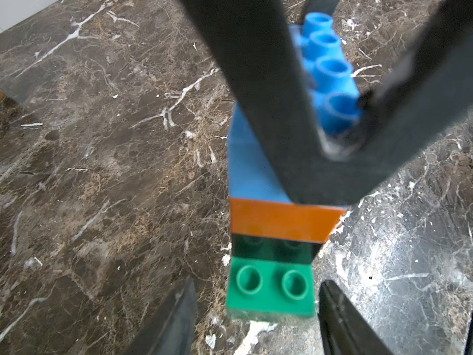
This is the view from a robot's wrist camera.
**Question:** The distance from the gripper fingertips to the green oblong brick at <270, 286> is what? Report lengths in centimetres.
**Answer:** 1.7 centimetres

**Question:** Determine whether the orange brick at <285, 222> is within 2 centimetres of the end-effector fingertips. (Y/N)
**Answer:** N

